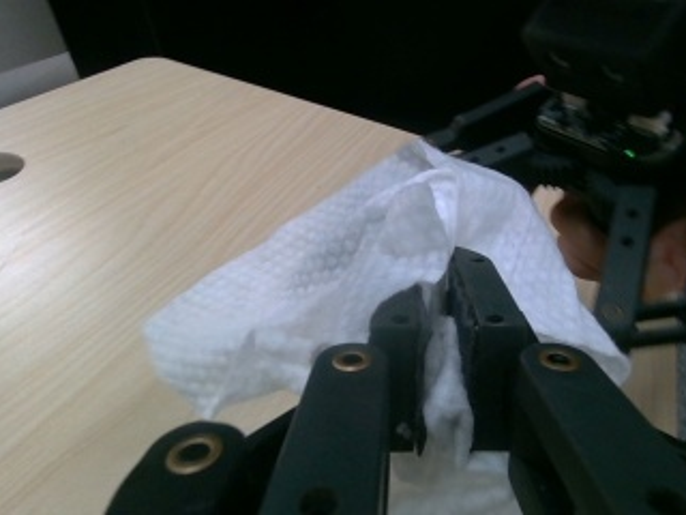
Q: Estimate the camera's range to the surface at 80,280. Roughly is fine. Tell me briefly.
A: Roughly 31 cm.
Q: Is it the surface at 356,262 or the surface at 114,146 that's farther from the camera? Tell me briefly.
A: The farther one is the surface at 114,146.
Q: What's the z-distance of the surface at 579,226 from the camera? Roughly is fine. Tell me briefly.
A: The surface at 579,226 sits about 19 cm away.
Q: Give the 3D distance separating the surface at 648,59 and the surface at 114,146. Roughly is fine. Tell me briefly.
A: Looks like 42 cm.
Q: Of the two, the surface at 43,74 and the surface at 189,230, which is closest to the camera? Tell me briefly.
A: The surface at 189,230, by the look of it.
Q: If you measured straight from the surface at 189,230 to the surface at 356,262 with a ruler, what would you get? Roughly is fine. Tell me briefly.
A: About 27 cm, straight-line.
